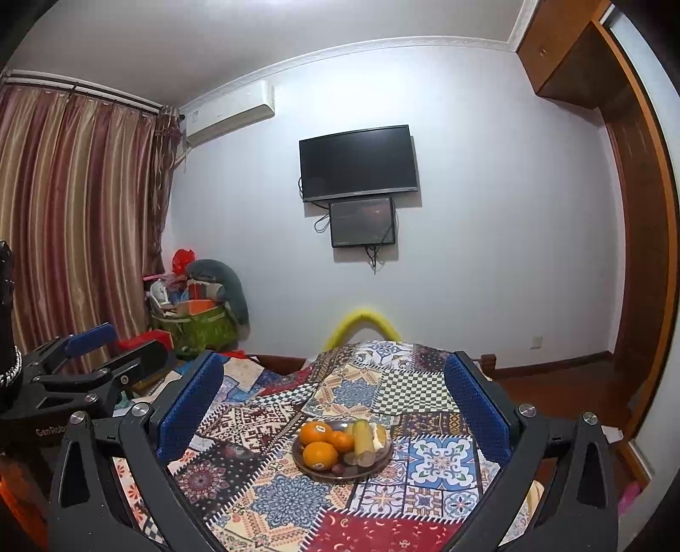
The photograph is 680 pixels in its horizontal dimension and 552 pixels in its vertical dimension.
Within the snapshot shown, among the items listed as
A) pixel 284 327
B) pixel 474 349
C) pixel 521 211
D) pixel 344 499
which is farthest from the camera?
pixel 284 327

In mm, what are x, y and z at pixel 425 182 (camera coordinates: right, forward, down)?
(573, 1471, -610)

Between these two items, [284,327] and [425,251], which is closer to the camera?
[425,251]

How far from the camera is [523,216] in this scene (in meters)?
1.313

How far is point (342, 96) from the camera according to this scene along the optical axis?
1.506m

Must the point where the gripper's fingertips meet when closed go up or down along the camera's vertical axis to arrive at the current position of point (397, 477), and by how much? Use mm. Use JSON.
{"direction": "down", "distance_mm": 298}

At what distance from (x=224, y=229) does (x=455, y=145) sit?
1.768 metres

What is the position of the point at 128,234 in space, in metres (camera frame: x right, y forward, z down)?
(-1.545, 1.530, -0.361)

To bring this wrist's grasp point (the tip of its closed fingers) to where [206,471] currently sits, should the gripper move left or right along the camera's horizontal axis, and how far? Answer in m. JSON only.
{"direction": "left", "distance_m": 0.229}

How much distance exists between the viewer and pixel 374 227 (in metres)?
1.532

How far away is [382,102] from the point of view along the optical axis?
1443 mm

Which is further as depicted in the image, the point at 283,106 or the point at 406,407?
the point at 283,106

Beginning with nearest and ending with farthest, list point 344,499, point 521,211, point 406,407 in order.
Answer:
point 344,499 < point 406,407 < point 521,211

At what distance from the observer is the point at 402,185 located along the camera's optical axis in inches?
57.13

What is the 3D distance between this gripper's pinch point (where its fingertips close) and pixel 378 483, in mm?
377

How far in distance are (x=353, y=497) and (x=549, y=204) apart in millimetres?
1882

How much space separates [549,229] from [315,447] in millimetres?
1810

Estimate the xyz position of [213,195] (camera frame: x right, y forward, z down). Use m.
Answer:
(-0.960, 1.899, -0.702)

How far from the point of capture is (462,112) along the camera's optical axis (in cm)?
130.8

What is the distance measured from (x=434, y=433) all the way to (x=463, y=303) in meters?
1.249

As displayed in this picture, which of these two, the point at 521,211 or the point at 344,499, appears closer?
the point at 344,499

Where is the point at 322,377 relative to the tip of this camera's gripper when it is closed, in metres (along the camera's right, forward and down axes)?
(-0.031, 0.669, 0.266)

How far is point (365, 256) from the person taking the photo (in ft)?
5.415

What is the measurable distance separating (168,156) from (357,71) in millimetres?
1738

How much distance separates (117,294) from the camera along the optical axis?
1433 mm

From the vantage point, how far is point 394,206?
5.075 feet

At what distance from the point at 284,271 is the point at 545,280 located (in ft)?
5.934
